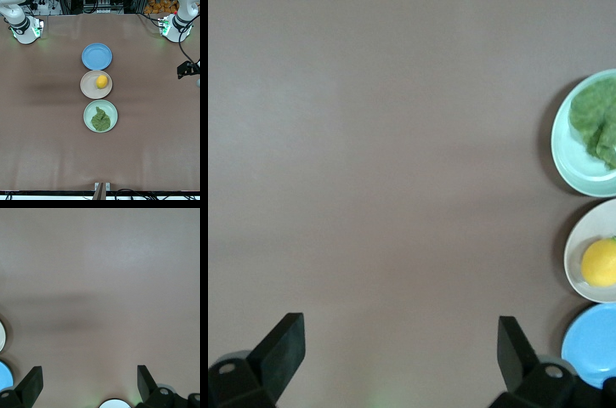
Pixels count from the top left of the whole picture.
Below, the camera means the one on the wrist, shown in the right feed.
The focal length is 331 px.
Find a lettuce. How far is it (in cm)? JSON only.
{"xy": [605, 119], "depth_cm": 52.9}
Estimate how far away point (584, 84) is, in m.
0.503
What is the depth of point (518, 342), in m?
0.124
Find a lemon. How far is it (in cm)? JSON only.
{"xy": [605, 262], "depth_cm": 54.1}
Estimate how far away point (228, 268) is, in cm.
55.0
